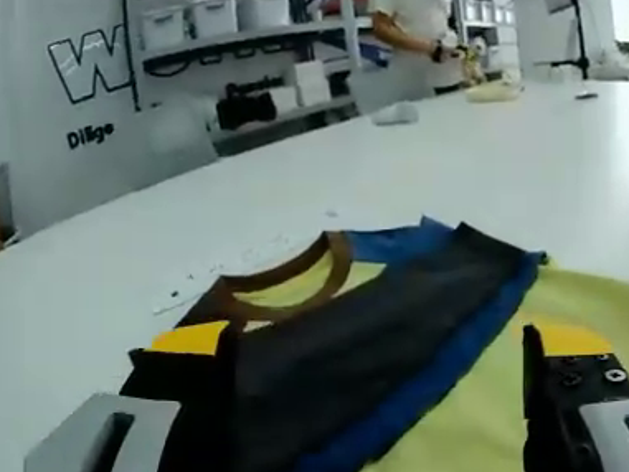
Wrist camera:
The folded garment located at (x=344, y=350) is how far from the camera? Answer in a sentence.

The estimated depth of the folded garment located at (x=344, y=350) from the camera is 24 cm.

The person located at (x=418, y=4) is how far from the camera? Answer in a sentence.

The estimated depth of the person located at (x=418, y=4) from the camera is 127 cm.

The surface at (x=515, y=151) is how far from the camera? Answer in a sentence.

The estimated depth of the surface at (x=515, y=151) from the camera is 53 cm.

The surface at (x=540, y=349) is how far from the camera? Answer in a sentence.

The estimated depth of the surface at (x=540, y=349) from the camera is 8 cm.

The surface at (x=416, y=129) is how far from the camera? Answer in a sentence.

The estimated depth of the surface at (x=416, y=129) from the camera is 82 cm.

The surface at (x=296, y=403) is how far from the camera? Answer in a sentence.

The estimated depth of the surface at (x=296, y=403) from the camera is 20 cm.

